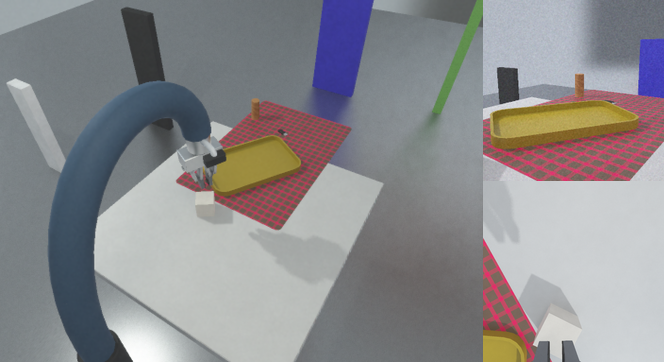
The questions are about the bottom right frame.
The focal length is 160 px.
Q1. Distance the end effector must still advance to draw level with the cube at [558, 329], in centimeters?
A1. 7.1 centimeters forward.

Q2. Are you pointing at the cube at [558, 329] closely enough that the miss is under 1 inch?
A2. Yes.

